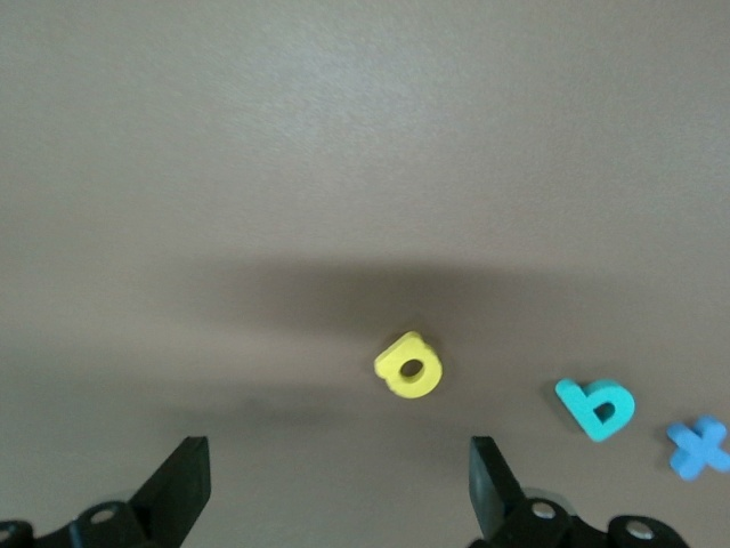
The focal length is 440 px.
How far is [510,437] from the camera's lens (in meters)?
0.204

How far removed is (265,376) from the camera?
0.199 meters

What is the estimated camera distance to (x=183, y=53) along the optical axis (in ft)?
0.568

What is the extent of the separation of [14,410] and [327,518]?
154 mm

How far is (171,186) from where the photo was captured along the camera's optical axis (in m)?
0.183

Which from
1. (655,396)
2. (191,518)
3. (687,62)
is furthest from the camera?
(655,396)

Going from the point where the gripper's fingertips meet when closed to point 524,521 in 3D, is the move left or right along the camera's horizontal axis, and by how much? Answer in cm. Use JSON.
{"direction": "right", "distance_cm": 4.6}

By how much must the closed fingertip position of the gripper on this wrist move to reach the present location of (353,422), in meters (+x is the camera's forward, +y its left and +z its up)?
(0.039, -0.003, -0.004)

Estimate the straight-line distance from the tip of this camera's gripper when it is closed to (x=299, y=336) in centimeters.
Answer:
5.2

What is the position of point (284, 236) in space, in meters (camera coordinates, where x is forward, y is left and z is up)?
(0.187, 0.035, 0.018)

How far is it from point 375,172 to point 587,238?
0.094 metres

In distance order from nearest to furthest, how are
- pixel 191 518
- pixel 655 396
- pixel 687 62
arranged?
pixel 191 518 < pixel 687 62 < pixel 655 396

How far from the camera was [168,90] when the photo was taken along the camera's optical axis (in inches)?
6.91

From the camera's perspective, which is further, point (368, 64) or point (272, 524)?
point (272, 524)

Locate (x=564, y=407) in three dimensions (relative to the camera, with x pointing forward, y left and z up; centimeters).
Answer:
(20.1, -9.0, -5.9)

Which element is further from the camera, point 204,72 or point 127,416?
point 127,416

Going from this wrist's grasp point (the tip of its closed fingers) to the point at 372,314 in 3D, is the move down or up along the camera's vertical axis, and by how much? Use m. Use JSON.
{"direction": "up", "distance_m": 0.047}

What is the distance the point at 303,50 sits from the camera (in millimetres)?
173

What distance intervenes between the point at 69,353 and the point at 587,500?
25.1cm

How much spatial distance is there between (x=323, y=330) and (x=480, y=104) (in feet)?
0.375

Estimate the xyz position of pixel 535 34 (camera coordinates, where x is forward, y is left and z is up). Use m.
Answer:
(0.171, -0.065, 0.095)

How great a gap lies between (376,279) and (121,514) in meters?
0.120

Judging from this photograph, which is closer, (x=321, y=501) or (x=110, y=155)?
(x=110, y=155)

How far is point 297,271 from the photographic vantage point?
190 mm

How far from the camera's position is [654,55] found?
17.3cm

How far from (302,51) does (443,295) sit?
0.374 ft

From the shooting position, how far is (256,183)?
0.183 m
